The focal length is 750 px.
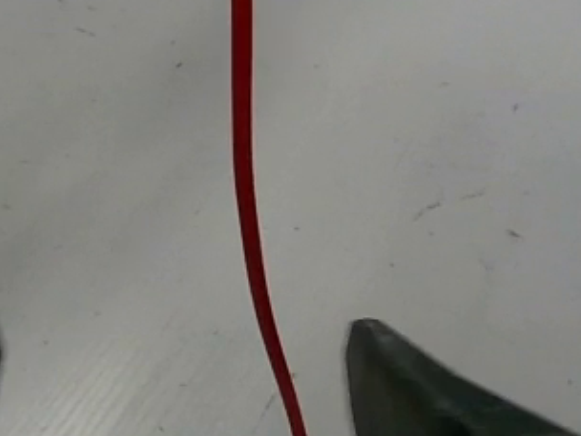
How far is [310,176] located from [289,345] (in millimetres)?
92

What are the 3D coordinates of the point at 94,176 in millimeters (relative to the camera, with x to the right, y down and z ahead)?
(-94, -20, 354)

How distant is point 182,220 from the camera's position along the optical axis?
33.4 cm

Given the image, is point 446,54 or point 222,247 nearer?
point 222,247

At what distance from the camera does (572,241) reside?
0.33 meters

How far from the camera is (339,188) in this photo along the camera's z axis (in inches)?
13.71

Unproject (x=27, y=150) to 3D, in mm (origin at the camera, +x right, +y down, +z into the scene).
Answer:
(-132, -34, 367)

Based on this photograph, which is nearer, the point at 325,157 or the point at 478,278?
the point at 478,278

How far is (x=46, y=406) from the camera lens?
0.27 m

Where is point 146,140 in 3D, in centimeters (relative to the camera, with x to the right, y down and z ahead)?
(-7.2, -3.8, 37.1)

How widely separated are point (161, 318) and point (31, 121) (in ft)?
0.49

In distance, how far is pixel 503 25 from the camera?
0.43 m

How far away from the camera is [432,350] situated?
29.0 centimetres

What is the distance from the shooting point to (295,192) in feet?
1.14

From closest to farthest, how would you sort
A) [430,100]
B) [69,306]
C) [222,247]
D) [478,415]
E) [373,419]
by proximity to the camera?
[478,415] → [373,419] → [69,306] → [222,247] → [430,100]

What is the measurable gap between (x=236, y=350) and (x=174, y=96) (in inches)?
6.31

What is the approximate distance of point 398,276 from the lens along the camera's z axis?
31.4 cm

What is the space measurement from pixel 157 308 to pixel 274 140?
11.1 centimetres

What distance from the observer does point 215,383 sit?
279mm

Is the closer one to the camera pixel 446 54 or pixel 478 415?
pixel 478 415

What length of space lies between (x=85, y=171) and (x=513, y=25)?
0.25 meters

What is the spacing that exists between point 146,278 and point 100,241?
0.101ft

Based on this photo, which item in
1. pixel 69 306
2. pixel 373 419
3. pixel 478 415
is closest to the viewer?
pixel 478 415
